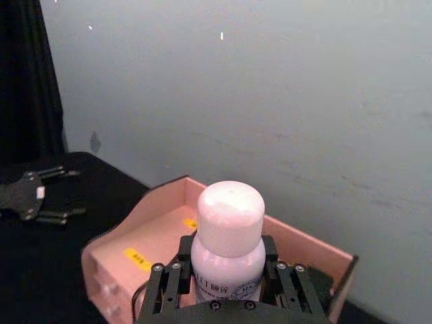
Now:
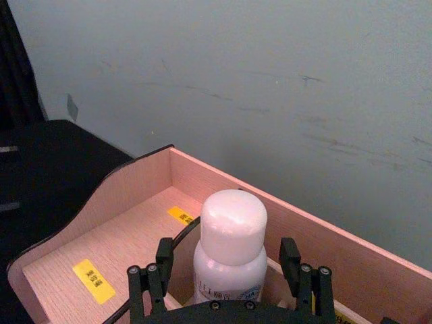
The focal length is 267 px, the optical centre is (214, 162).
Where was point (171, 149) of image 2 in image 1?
[186, 178]
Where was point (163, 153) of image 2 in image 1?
[181, 181]
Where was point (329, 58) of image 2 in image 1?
[291, 125]
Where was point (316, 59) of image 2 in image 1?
[284, 125]
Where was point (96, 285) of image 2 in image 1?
[140, 262]
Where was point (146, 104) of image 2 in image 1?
[163, 144]
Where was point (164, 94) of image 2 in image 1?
[179, 138]
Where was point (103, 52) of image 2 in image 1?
[132, 104]
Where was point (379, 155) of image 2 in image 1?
[324, 187]
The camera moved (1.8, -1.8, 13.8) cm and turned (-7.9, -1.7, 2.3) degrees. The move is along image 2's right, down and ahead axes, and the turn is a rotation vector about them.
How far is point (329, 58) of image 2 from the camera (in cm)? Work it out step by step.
Same point in image 1: (291, 125)
Lens distortion: small
With the camera's turn undone = (291, 125) rotated by (7.9, 1.7, -2.3) degrees = (300, 83)
Disparity in x = 300 - 329 = -29 px
Pixels from centre = 300 - 214 = 86 px
Depth = (focal length * move right - pixels from centre * move ahead) / disparity = (267 * 1.8 - 86 * 13.8) / (-29) = (480.6 - 1186.8) / (-29) = -706.2 / (-29) = 24.4 cm
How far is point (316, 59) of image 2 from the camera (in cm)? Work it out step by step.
Same point in image 1: (284, 125)
Lens distortion: small
With the camera's turn undone = (284, 125) rotated by (7.9, 1.7, -2.3) degrees = (292, 83)
Disparity in x = 292 - 316 = -24 px
Pixels from centre = 292 - 214 = 78 px
Depth = (focal length * move right - pixels from centre * move ahead) / disparity = (267 * 1.8 - 78 * 13.8) / (-24) = (480.6 - 1076.4) / (-24) = -595.8 / (-24) = 24.8 cm
